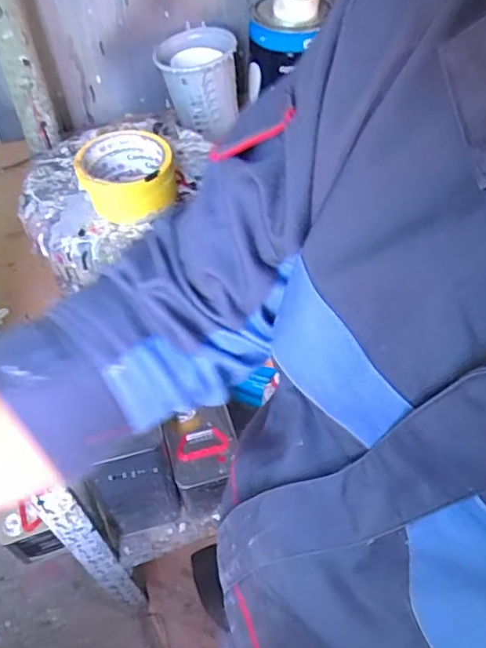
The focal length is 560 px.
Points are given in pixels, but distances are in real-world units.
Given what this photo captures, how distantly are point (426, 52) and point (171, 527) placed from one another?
905 millimetres

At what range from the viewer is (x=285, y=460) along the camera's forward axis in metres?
0.304

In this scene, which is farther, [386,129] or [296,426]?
[296,426]

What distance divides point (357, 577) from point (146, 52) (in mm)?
697

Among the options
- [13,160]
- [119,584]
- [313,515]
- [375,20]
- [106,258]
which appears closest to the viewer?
[375,20]

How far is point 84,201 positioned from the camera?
571 mm

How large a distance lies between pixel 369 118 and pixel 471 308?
3.41 inches

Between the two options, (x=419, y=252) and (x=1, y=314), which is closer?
(x=419, y=252)

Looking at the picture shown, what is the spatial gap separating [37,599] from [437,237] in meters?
1.309

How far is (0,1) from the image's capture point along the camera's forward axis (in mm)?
581

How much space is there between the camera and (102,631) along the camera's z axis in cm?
118.2

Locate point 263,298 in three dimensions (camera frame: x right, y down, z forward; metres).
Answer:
(0.011, -0.013, 0.289)

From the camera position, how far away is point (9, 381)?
0.949 feet

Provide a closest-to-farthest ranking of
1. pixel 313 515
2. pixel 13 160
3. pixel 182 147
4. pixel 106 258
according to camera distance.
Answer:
pixel 313 515 → pixel 106 258 → pixel 182 147 → pixel 13 160

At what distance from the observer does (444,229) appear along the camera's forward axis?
190 mm

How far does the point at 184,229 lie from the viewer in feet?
1.021

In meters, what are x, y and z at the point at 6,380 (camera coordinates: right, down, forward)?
(-0.124, 0.030, 0.289)

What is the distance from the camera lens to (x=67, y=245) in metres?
0.540

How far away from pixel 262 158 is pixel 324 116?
3.8cm

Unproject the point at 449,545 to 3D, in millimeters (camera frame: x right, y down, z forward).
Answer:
(80, 86, 215)

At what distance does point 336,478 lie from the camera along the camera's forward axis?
276 millimetres

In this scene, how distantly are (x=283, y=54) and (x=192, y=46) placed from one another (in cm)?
11.5

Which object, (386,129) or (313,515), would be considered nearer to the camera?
(386,129)
